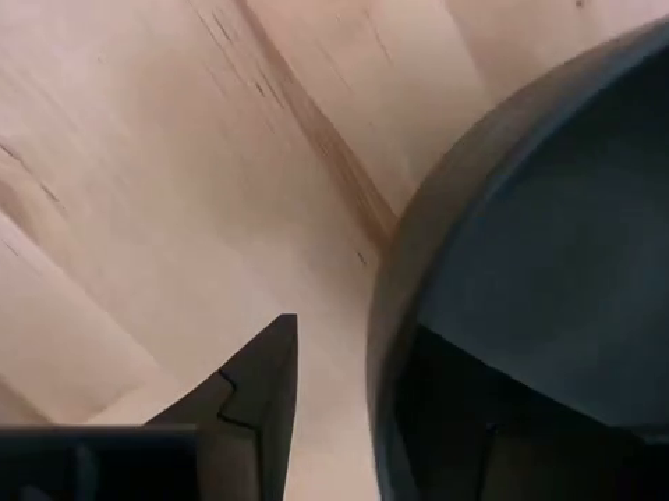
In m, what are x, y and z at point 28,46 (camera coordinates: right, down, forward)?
(-0.081, -0.054, 0.114)

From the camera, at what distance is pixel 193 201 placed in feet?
0.447

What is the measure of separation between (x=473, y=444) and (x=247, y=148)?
10.1cm

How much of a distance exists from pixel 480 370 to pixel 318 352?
0.304ft

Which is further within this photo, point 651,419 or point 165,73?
point 651,419

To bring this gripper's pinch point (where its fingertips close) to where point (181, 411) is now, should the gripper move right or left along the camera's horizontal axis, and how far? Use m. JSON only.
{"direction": "left", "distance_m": 0.024}

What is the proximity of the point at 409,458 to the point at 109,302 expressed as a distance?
0.105 m

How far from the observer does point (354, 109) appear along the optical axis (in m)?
0.136

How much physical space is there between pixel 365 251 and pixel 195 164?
0.061 meters

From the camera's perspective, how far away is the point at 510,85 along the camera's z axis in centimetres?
14.2

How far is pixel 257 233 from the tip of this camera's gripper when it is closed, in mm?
50

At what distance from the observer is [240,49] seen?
0.124 meters

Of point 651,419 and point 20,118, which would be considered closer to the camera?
point 20,118

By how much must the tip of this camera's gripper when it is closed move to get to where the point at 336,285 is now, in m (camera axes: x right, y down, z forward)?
(-0.003, -0.007, 0.046)

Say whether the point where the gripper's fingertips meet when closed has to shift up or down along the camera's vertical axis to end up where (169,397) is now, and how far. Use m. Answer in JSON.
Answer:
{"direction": "down", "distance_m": 0.034}

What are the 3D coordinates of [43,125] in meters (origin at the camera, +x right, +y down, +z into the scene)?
(-0.081, -0.035, 0.121)

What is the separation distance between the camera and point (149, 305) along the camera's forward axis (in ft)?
0.477

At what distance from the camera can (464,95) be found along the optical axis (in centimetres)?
14.0

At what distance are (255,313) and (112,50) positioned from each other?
0.090 meters

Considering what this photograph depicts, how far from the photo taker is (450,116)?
0.142m

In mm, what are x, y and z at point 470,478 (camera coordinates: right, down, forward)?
(20, 33, 67)

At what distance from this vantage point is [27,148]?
0.122m

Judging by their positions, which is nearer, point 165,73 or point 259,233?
point 165,73

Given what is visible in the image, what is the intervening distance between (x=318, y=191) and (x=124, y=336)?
0.265 ft

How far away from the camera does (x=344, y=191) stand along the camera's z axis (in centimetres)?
14.4
